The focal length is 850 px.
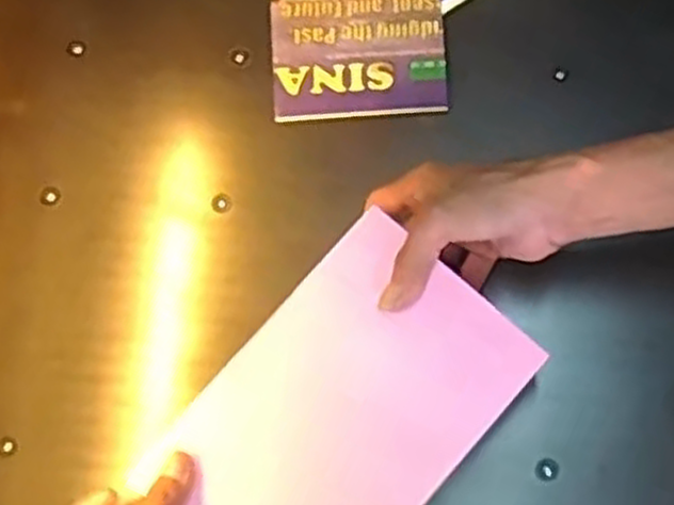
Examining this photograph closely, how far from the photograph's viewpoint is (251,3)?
67.7 cm

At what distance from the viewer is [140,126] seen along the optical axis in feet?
2.150

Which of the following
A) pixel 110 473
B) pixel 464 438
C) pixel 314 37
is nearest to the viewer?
pixel 464 438

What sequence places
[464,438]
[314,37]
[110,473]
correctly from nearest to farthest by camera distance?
[464,438], [110,473], [314,37]

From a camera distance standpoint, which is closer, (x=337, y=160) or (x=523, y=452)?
(x=523, y=452)

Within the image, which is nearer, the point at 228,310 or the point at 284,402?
the point at 284,402

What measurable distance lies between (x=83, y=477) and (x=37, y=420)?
0.169 feet

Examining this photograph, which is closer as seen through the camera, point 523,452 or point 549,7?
point 523,452

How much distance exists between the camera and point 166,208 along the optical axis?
0.636 meters

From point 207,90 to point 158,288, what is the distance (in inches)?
5.95

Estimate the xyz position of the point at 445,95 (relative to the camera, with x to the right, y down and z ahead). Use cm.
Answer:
(8.0, -11.4, 61.8)

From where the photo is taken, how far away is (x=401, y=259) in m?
0.493

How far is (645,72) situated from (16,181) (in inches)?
18.25

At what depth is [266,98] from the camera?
64.9cm

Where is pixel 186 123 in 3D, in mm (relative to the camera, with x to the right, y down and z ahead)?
(-104, -92, 651)

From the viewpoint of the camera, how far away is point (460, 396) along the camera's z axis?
1.637ft

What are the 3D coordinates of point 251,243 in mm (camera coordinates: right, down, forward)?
(-57, -5, 621)

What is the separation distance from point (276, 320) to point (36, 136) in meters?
0.260

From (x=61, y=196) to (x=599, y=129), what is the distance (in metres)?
0.388

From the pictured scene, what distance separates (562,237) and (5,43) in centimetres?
44.0

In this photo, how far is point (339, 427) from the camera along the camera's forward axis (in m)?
0.507

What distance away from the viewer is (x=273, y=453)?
0.505 metres

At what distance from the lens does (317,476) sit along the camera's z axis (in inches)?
19.80
